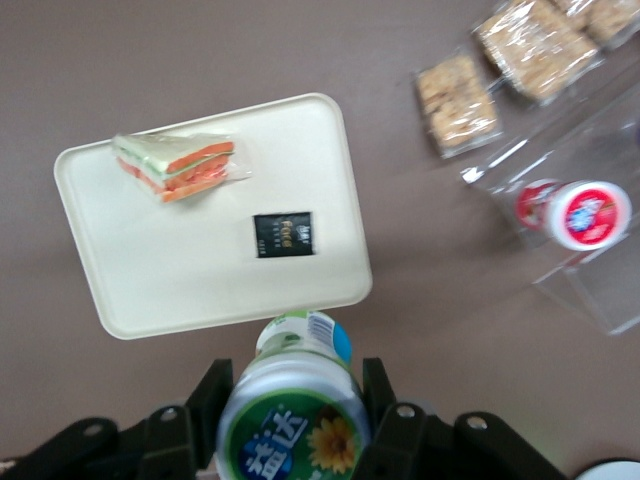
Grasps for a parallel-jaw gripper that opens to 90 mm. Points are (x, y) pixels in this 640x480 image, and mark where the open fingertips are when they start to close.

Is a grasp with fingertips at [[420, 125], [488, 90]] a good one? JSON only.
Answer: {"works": true}

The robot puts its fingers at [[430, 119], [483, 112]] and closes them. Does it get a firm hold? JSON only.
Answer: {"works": false, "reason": "too_narrow"}

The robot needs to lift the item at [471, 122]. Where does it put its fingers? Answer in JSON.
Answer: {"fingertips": [[416, 116], [491, 92]]}

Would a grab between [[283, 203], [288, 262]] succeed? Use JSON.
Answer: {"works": true}

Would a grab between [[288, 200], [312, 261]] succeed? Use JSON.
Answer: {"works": true}

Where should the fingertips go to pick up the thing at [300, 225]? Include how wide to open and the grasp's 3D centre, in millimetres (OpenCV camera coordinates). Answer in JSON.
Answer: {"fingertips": [[283, 204], [289, 261]], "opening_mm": 74, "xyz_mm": [-48, -9, 489]}

